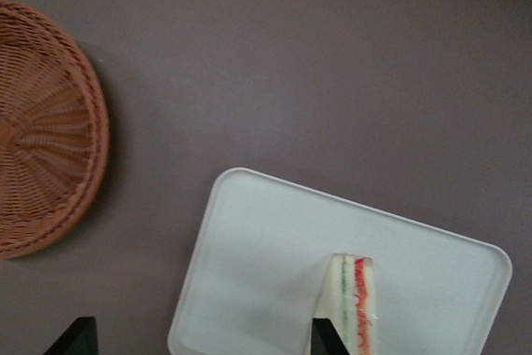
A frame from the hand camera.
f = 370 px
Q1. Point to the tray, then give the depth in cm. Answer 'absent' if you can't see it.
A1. <250, 267>, 46cm

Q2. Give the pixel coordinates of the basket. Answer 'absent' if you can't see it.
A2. <12, 131>

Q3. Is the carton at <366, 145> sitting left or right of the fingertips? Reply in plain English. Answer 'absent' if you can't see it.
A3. absent

